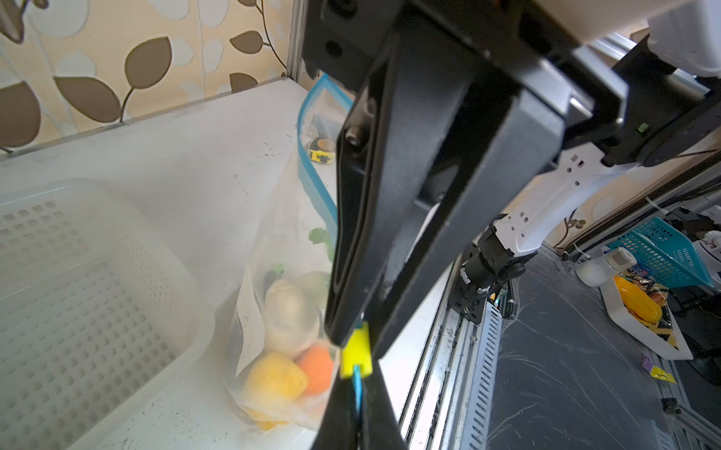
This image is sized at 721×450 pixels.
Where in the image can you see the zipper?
(317, 186)

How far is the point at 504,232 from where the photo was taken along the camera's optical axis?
432 mm

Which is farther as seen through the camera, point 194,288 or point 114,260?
point 114,260

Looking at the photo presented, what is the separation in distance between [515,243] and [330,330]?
431 mm

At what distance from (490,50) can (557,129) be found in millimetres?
27

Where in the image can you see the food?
(286, 311)

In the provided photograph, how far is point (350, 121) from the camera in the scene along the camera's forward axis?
9.7cm

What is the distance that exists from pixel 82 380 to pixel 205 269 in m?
0.164

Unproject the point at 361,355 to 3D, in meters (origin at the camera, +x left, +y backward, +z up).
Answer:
(-0.001, -0.077, -0.038)

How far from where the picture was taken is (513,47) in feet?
0.210

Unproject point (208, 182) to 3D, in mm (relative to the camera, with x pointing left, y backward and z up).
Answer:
(295, -488, 77)

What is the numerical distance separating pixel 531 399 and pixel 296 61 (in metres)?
1.017

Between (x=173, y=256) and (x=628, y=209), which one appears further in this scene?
(x=628, y=209)

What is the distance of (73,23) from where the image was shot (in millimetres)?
398

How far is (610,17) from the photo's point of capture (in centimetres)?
6.2

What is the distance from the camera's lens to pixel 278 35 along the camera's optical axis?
2.430ft

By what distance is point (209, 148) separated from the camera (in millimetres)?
540

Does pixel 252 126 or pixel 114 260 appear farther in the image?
pixel 252 126

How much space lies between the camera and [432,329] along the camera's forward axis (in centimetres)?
46.3
